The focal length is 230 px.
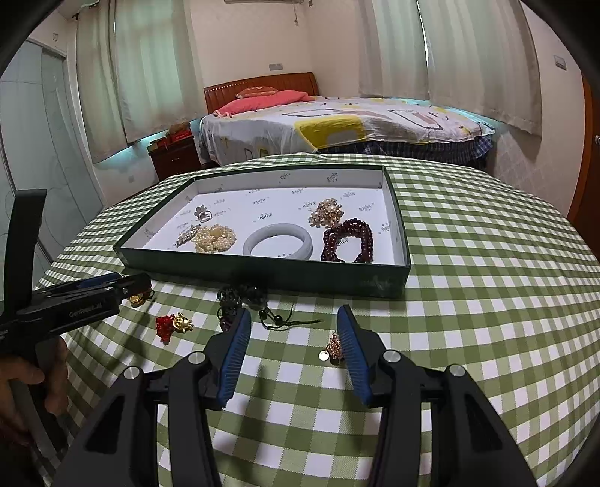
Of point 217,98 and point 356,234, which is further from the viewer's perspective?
point 217,98

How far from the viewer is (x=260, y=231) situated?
24.9 centimetres

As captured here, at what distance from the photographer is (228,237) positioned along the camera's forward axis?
0.254 m

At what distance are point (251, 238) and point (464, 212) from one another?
0.283 metres

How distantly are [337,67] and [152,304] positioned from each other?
9.218ft

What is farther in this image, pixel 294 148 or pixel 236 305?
pixel 294 148

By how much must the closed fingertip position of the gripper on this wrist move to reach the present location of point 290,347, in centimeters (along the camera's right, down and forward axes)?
(-0.2, 2.6, 2.2)

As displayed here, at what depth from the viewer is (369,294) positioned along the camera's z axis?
0.171 meters

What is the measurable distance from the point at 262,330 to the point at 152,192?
513 millimetres

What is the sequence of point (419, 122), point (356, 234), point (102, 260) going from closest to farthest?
point (356, 234) → point (102, 260) → point (419, 122)

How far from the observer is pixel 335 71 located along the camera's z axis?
1933 mm

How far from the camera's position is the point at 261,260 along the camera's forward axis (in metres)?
0.172

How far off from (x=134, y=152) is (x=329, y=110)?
220.4 cm

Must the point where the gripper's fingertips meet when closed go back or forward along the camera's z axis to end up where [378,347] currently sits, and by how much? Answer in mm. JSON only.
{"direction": "back", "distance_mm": 52}

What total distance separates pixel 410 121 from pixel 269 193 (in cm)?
79.1

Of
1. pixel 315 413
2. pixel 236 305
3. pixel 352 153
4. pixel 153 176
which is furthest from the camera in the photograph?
pixel 153 176

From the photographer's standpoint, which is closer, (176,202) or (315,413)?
(315,413)

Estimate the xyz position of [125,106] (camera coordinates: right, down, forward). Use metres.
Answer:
(-1.669, -1.505, 1.459)

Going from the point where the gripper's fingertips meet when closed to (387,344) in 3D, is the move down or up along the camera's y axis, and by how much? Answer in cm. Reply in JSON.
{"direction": "down", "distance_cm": 2.3}

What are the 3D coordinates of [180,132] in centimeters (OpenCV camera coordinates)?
(-107.9, -121.1, 179.4)

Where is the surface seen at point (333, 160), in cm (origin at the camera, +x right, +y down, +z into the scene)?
(9.6, -22.4, 49.5)

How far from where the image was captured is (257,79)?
2.024 metres

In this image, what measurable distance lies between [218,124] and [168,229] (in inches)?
55.68

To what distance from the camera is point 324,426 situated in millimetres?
105

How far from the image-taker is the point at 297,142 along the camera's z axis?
21.44 inches

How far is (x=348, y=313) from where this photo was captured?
0.337 feet

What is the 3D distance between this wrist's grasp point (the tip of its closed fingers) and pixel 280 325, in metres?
0.041
